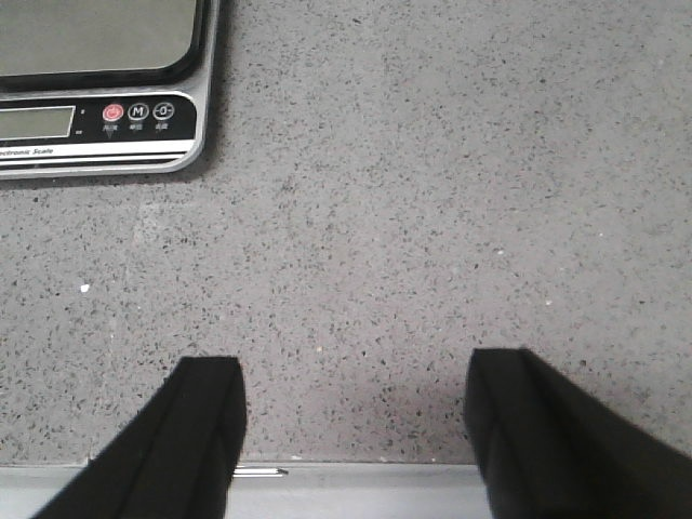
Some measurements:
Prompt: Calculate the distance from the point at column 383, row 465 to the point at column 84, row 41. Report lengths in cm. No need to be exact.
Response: 29 cm

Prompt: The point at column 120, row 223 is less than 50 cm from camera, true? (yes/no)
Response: Yes

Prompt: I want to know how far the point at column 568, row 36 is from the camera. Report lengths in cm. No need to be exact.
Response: 34 cm

